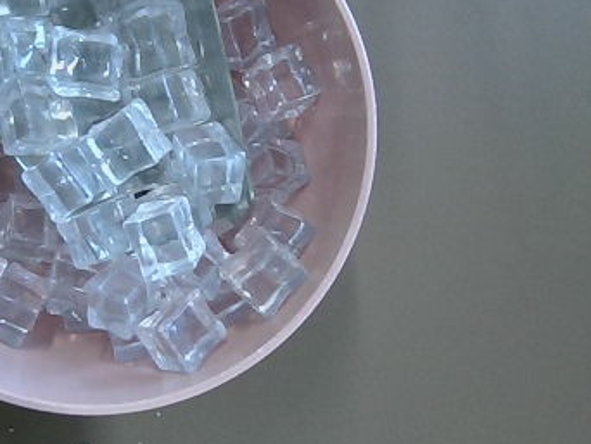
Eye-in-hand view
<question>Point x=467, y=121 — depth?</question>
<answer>about 39.2 cm</answer>
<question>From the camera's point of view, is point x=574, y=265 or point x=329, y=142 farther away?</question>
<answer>point x=574, y=265</answer>
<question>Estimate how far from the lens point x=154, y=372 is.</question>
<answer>about 29.9 cm</answer>
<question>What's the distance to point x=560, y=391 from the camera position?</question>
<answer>about 39.0 cm</answer>
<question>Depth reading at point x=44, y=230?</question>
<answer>about 30.9 cm</answer>
